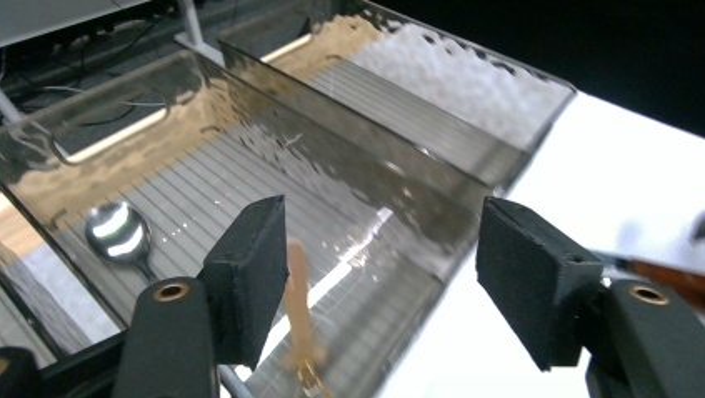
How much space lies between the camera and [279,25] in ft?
1.12

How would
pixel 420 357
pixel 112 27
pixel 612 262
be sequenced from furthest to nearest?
pixel 112 27 → pixel 612 262 → pixel 420 357

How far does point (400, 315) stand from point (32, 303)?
0.19 m

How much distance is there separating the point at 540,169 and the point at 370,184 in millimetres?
185

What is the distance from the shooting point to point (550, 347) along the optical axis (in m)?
0.07

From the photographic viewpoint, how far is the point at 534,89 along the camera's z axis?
30.5 cm

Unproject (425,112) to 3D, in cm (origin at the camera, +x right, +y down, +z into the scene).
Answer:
(7.5, -8.9, 37.2)

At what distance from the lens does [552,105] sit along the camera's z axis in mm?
303

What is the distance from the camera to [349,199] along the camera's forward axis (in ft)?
0.90

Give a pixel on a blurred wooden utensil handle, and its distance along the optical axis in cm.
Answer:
[300, 307], 22.8 cm

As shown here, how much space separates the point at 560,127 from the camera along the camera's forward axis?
1.219 feet

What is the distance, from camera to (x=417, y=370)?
216mm

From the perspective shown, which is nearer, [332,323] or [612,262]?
[332,323]

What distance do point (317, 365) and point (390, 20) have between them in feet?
1.04

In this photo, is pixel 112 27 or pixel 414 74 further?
pixel 112 27

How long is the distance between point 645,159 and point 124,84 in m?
0.46

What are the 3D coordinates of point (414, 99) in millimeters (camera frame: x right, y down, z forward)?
(65, -106, 385)

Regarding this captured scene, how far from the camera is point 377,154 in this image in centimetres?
25.0
